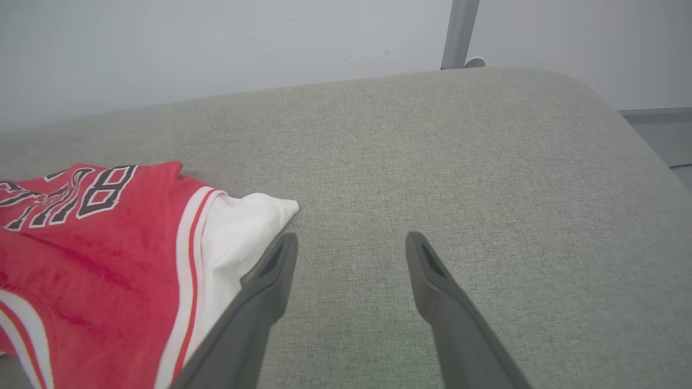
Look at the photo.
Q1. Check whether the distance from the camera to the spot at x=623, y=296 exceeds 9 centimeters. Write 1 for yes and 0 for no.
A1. 1

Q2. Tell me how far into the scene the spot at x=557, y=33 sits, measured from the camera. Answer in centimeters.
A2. roughly 51.3 centimeters

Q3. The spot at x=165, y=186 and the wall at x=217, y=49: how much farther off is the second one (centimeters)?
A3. roughly 26.1 centimeters

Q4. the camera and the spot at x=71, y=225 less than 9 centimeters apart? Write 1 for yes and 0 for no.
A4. 0

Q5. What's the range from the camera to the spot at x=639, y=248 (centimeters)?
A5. roughly 18.4 centimeters

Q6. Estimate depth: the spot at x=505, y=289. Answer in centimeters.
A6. roughly 17.3 centimeters

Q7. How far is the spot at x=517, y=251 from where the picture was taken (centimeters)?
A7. roughly 18.8 centimeters

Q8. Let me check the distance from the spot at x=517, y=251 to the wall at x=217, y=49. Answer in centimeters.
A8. roughly 52.6 centimeters

